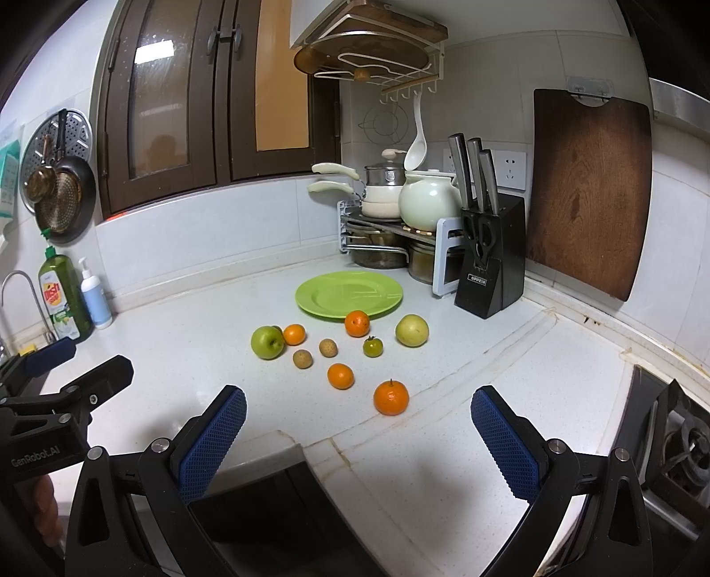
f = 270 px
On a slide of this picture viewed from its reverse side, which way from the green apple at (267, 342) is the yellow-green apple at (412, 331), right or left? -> left
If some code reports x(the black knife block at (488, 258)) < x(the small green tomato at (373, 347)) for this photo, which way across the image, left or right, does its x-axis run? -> left
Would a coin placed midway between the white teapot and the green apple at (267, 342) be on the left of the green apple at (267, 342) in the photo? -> no
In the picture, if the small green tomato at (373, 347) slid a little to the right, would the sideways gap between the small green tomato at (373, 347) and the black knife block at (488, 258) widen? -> no
